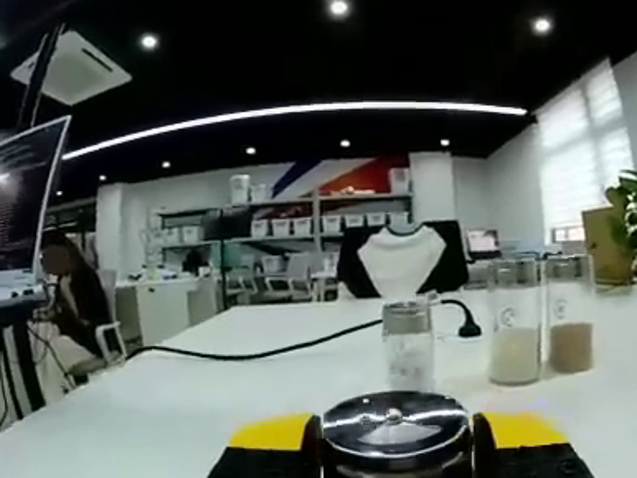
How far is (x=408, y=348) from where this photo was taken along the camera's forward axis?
0.276 m

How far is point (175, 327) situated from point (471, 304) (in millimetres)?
3046

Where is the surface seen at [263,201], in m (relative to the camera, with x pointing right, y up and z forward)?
(-0.863, 0.569, 5.309)

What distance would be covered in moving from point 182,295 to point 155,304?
0.305m

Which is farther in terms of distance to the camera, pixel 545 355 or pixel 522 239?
pixel 522 239

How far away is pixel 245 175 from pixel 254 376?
516.6 centimetres

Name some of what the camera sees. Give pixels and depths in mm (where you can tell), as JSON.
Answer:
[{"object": "white bench", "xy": [93, 439]}, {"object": "small shaker", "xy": [408, 343], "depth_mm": 276}, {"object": "black cable", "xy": [240, 356]}]

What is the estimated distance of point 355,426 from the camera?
0.280 ft

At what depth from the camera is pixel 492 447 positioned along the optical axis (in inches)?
2.62

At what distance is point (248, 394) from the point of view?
0.335m

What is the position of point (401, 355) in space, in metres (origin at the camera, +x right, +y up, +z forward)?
(0.068, -0.099, 0.277)

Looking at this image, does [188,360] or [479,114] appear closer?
[188,360]

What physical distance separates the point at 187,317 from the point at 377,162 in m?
3.614

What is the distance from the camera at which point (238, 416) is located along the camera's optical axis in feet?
0.927

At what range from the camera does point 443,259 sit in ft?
3.712

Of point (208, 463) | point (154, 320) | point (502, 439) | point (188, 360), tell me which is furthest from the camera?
point (154, 320)

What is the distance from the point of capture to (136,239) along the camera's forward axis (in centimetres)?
534.5

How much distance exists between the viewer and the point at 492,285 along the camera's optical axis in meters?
0.293
